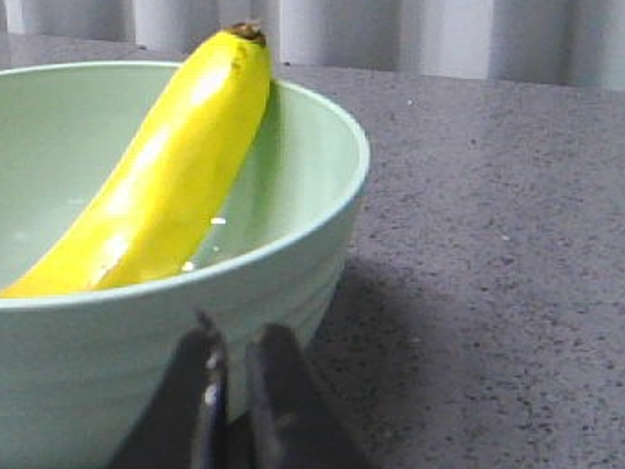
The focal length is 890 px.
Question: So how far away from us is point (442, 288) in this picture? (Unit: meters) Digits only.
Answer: 0.400

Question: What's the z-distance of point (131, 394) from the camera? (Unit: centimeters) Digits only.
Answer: 22.9

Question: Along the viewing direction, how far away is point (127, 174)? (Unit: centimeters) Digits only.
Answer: 33.1

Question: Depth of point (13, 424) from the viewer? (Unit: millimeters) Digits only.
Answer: 229

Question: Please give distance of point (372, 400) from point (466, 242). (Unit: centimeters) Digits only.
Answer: 13.3

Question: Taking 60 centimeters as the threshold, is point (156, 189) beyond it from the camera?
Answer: No

